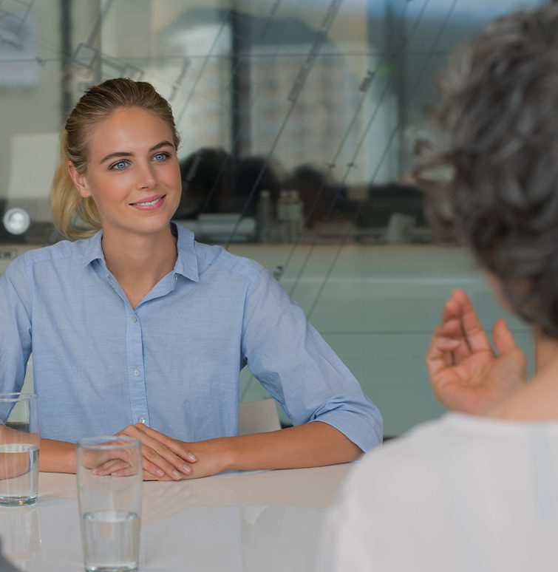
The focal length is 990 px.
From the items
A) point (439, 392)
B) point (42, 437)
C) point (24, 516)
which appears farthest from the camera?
point (42, 437)

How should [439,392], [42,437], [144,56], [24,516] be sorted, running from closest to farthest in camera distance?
[439,392] < [24,516] < [42,437] < [144,56]

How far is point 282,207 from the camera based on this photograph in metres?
3.88

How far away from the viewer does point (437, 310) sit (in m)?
3.87

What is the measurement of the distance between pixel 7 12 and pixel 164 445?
268cm

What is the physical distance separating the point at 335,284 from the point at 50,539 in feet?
8.58

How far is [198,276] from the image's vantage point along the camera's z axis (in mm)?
2206

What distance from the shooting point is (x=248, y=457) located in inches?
69.5

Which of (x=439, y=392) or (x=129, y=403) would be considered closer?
(x=439, y=392)

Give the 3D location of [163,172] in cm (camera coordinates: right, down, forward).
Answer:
(-26, -25, 220)

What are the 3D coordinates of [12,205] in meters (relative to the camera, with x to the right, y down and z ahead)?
(-1.04, -0.32, 3.87)

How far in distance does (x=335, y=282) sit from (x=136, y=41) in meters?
1.22

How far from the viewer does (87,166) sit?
226 centimetres

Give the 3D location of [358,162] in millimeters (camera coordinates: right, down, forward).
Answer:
(310, -482, 3861)

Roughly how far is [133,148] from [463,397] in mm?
1328

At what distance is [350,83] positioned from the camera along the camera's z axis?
12.6 ft

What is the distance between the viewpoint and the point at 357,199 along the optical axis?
3861 mm

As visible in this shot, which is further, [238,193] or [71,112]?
[238,193]

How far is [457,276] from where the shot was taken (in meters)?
3.86

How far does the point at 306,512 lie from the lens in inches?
57.7

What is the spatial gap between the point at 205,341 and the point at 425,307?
185cm

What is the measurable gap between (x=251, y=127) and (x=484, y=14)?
101cm
